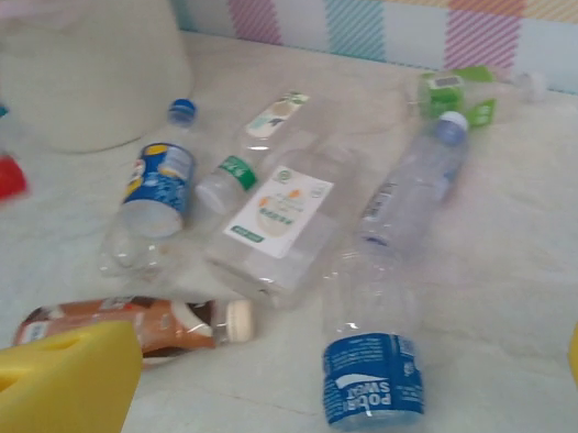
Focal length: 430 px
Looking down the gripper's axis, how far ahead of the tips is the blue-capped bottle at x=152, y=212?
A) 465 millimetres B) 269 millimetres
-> B)
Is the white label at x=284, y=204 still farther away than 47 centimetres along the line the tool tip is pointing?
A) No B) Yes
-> A)
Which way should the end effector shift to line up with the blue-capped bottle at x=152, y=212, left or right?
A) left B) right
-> A)
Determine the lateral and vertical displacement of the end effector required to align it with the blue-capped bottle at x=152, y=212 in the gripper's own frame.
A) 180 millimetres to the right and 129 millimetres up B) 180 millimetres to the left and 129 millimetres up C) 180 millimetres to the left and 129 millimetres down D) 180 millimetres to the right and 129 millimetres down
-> C)
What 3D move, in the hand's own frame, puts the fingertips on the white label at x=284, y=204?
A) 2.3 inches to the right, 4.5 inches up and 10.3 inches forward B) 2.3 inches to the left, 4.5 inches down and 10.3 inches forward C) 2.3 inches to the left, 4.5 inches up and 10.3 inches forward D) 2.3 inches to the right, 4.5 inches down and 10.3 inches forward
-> B)
